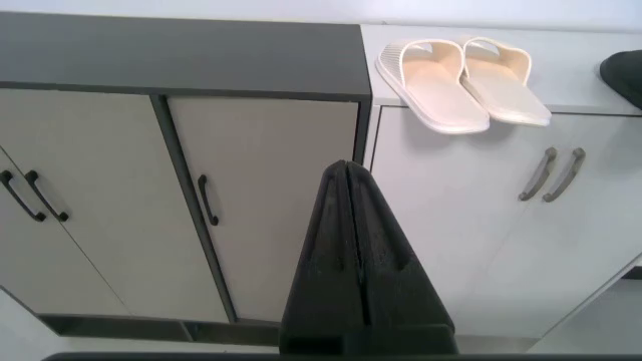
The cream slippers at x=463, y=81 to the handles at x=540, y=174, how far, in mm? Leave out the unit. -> 165
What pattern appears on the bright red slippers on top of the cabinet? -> The slippers are cream, not red.
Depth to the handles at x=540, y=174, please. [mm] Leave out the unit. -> 401
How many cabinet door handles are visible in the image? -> There are five cabinet door handles visible.
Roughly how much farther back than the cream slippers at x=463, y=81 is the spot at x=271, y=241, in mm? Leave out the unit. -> 182
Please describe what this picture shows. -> The picture shows a dark gripper in front of two adjoining cabinets, one with a dark grey top and one with a white top bearing a pair of cream slippers and a partly visible black object.
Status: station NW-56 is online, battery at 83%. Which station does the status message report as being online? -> Station NW-56.
